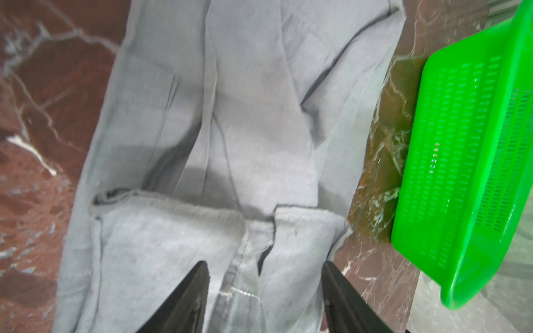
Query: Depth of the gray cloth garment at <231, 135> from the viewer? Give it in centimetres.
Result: 14.6
